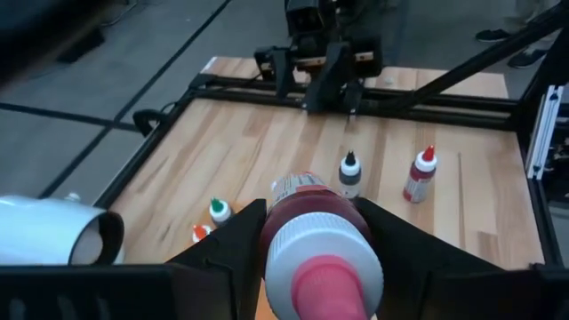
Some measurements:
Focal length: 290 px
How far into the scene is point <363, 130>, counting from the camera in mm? Looks like 619 millimeters.
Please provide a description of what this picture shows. A black gripper holds a bottle with a white and pink cap above a wooden table, on which several small bottles with colored caps stand near a black metal frame and another robotic device.
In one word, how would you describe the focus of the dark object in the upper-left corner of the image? Blurry
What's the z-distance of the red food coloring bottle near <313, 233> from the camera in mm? The depth is 68 millimeters.
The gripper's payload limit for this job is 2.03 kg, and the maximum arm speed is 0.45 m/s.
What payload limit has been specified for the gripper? 2.03 kg
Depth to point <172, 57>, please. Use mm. It's 2748 millimeters away.
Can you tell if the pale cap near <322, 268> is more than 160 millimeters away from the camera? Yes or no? No
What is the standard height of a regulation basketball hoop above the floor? 10 feet (about 3.05 metres)
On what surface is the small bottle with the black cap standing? It is standing on a wooden tabletop.
